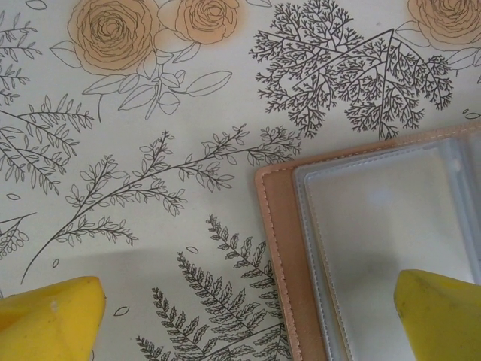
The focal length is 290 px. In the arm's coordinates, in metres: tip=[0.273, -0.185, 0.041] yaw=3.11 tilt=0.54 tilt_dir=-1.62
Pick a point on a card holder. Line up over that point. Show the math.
Card holder: at (385, 212)
Where the gripper would land: (247, 270)
Gap right in the image ≈ 0.057 m
Gap up in the image ≈ 0.023 m
Image right, in the arm's axes = (cos(yaw), sin(yaw)) = (cos(3.11), sin(3.11)) = (-1.000, 0.032)
Image up, in the arm's axes = (-sin(yaw), cos(yaw)) = (-0.032, -1.000)
Move = gap right × image right + gap up × image up = 0.057 × (-1.000, 0.032) + 0.023 × (-0.032, -1.000) = (-0.058, -0.021) m
New position = tip + move = (0.273, -0.185) + (-0.058, -0.021) = (0.215, -0.206) m
Length of the move = √((-0.058)² + (-0.021)²) = 0.062 m
Already lined up (within 0.02 m)? 0.062 ≥ 0.02, so no
